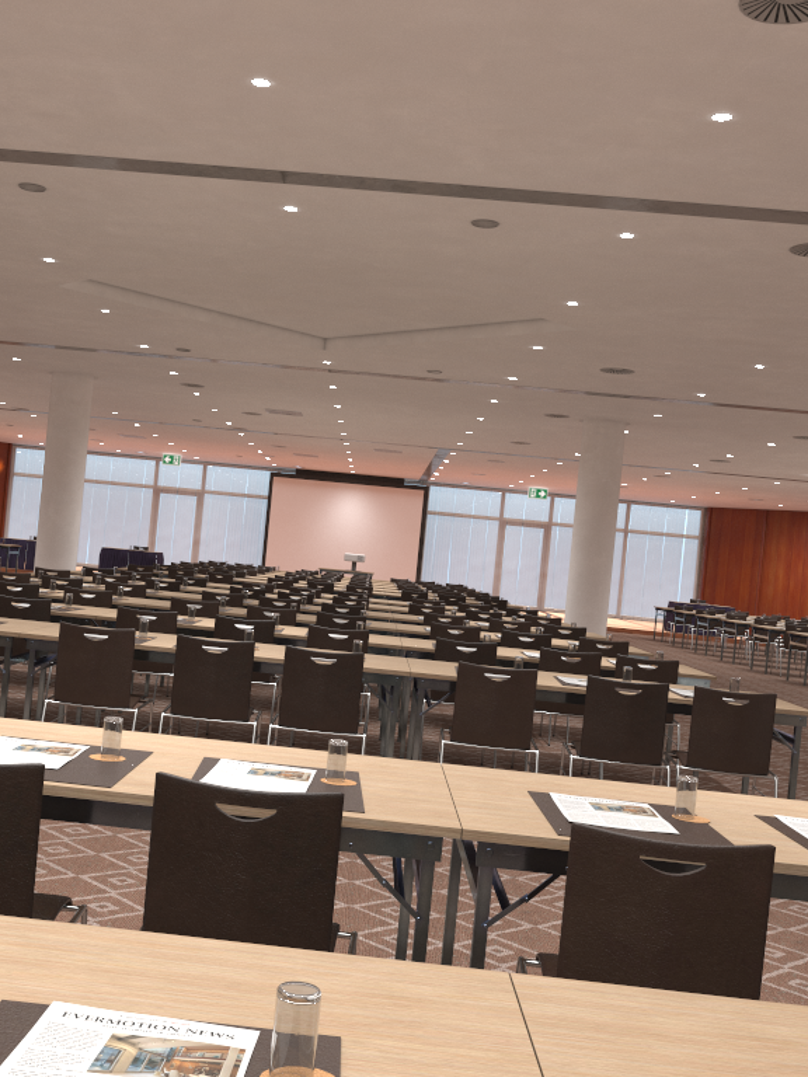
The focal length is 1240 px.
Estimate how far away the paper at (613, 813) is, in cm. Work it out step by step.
Edge pixels: (549, 793), (677, 833)
Real size ≈ 36.7 cm
Size in pixels = √((677 − 549)² + (833 − 793)²) = 134 px
Distance = focal length × real size ÷ size in pixels = 1240 × 36.7 ÷ 134 = 339.6 cm
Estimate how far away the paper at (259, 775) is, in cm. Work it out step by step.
Edge pixels: (205, 774), (310, 785)
Real size ≈ 29.3 cm
Size in pixels = √((310 − 205)² + (785 − 774)²) = 106 px
Distance = focal length × real size ÷ size in pixels = 1240 × 29.3 ÷ 106 = 342.8 cm
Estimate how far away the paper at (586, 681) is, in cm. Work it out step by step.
Edge pixels: (553, 675), (615, 679)
Real size ≈ 36.9 cm
Size in pixels = √((615 − 553)² + (679 − 675)²) = 62 px
Distance = focal length × real size ÷ size in pixels = 1240 × 36.9 ÷ 62 = 738.0 cm
